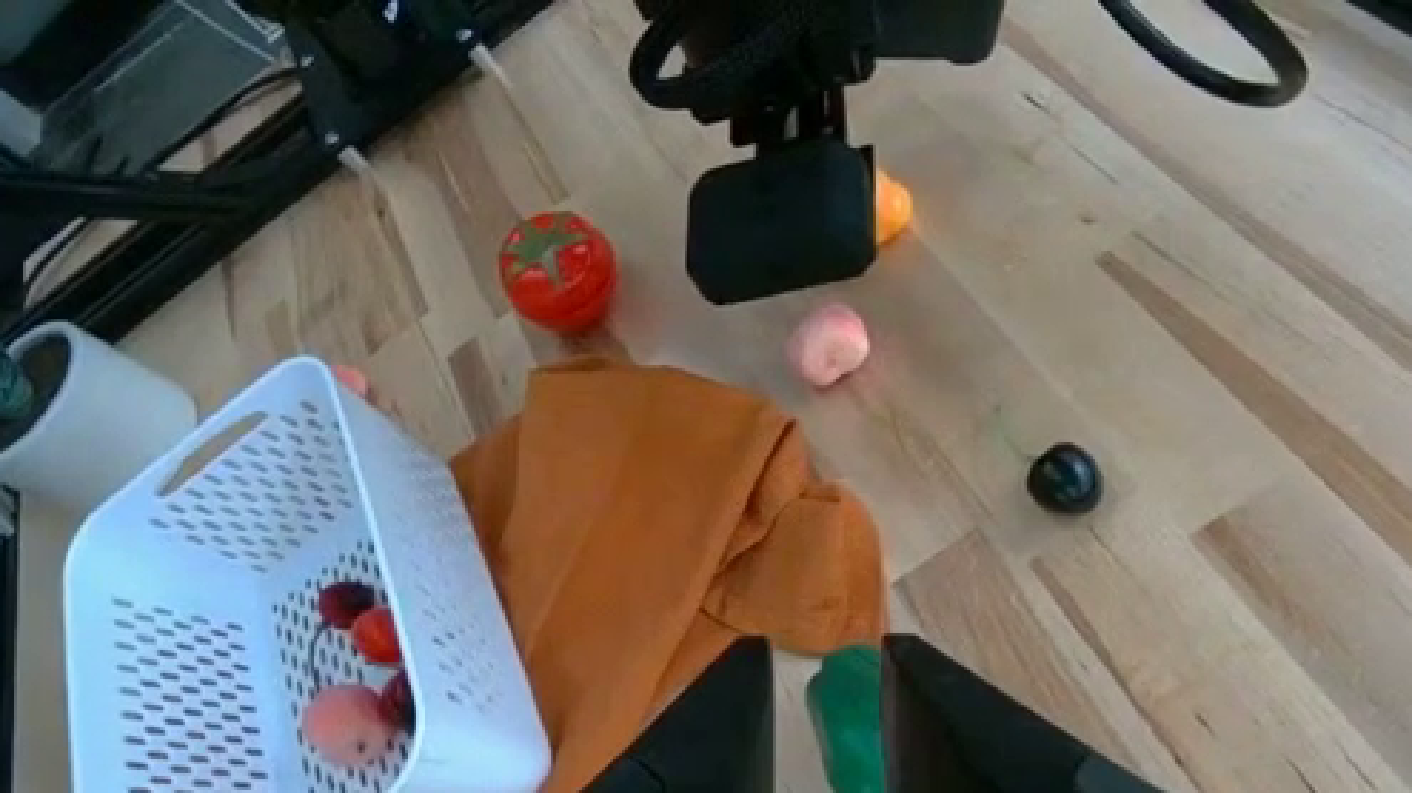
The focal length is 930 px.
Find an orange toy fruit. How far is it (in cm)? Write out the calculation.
Pixel: (346, 728)
Endpoints: (317, 695), (377, 755)
Size in the image = √((377 − 317)² + (755 − 695)²) = 85 px
True size ≈ 3.5 cm
Depth = focal length × true size / size in the image = 930 × 3.5 / 85 = 38.3 cm
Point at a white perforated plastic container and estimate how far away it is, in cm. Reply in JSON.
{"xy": [320, 503], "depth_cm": 42.9}
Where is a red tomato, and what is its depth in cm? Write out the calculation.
Pixel: (554, 261)
Endpoints: (515, 228), (602, 315)
Size in the image = √((602 − 515)² + (315 − 228)²) = 123 px
True size ≈ 5.6 cm
Depth = focal length × true size / size in the image = 930 × 5.6 / 123 = 42.3 cm
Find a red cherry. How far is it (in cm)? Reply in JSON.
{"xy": [346, 597], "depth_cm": 40.5}
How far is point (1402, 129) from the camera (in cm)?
33.1
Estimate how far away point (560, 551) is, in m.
0.381
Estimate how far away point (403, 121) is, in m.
0.603
